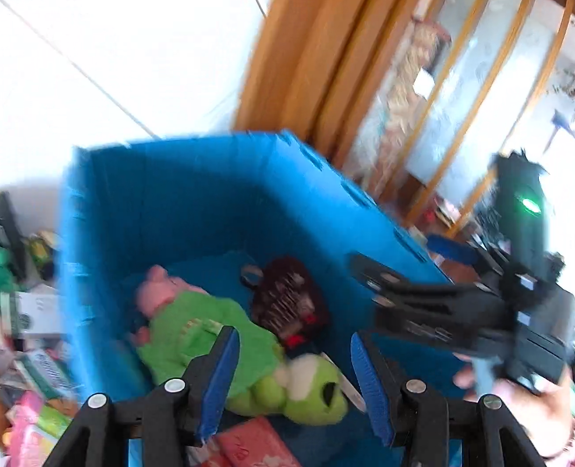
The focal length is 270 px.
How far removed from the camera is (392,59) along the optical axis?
819 millimetres

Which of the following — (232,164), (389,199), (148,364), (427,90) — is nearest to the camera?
(148,364)

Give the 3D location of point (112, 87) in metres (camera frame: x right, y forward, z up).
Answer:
(-0.376, 0.438, 0.328)

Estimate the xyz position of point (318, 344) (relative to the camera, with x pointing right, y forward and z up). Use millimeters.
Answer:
(62, 510, -220)

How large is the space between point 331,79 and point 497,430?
0.848 metres

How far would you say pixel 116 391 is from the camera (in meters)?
0.121

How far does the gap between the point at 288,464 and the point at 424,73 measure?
1.268 meters

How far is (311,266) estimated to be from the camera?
505 mm

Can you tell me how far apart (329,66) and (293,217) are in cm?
44.5

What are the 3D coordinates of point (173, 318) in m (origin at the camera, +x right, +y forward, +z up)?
(-0.177, 0.379, -0.128)

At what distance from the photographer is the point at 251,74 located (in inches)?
22.95

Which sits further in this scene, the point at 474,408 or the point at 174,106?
the point at 174,106

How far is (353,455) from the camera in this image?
1.083ft

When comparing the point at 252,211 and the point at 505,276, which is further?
the point at 252,211

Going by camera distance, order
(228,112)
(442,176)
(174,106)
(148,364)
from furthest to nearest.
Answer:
(442,176) → (228,112) → (174,106) → (148,364)

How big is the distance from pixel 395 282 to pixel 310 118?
69.1cm

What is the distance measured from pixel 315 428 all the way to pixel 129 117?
29.60 inches

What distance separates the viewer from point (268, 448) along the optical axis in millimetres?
301

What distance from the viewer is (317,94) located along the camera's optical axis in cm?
68.1

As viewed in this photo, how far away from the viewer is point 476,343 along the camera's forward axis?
102mm

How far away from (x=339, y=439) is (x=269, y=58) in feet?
2.649

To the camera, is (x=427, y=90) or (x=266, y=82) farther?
(x=427, y=90)

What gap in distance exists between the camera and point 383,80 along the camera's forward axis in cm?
86.3
